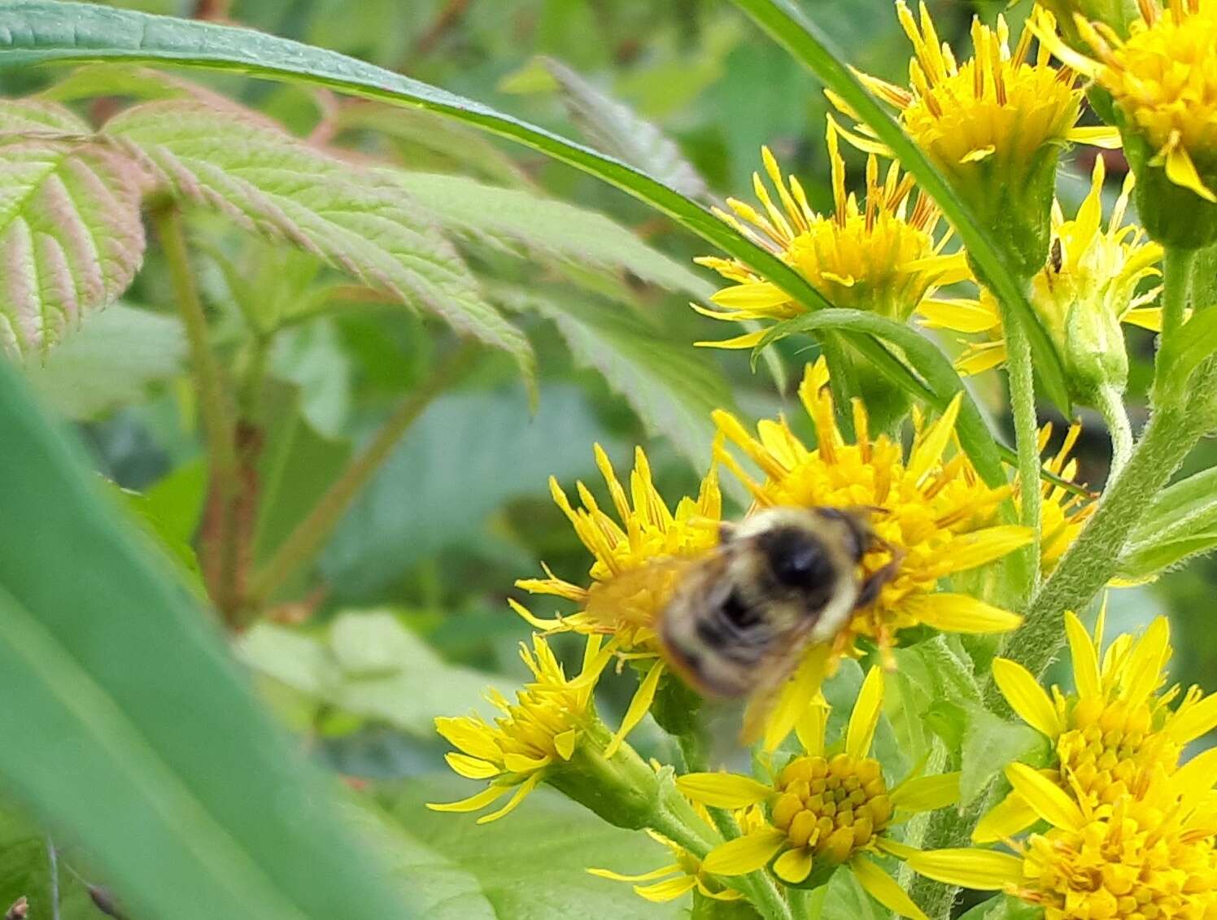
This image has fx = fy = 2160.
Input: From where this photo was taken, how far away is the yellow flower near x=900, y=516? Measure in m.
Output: 0.126
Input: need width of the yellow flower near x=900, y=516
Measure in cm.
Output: 1.6
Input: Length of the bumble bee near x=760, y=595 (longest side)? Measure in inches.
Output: 0.6
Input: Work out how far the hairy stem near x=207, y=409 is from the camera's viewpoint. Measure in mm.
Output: 176
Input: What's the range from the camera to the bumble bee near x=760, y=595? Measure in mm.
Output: 136
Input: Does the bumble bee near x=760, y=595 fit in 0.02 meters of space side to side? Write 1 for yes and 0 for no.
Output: 1
